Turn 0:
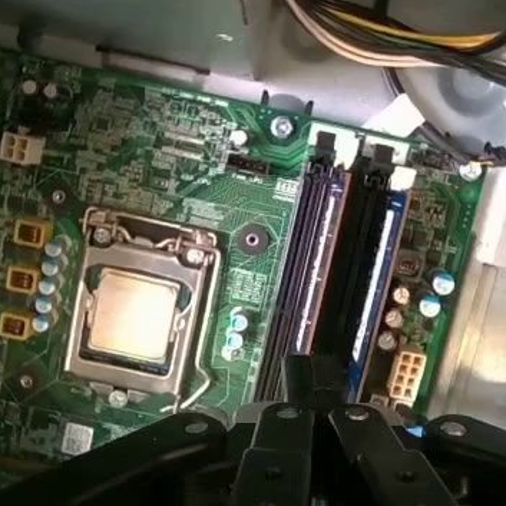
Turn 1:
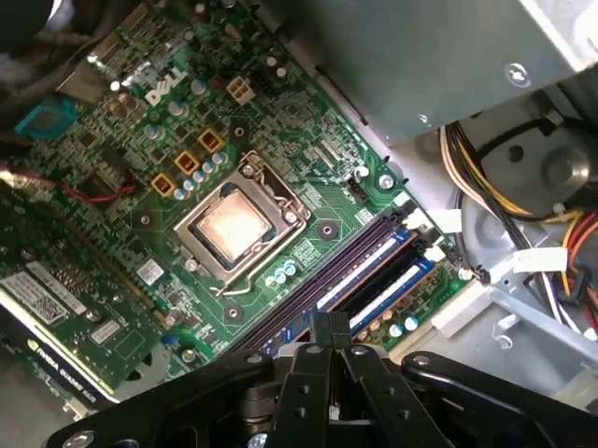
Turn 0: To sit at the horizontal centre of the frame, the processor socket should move right.
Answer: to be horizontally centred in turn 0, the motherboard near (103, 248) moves right.
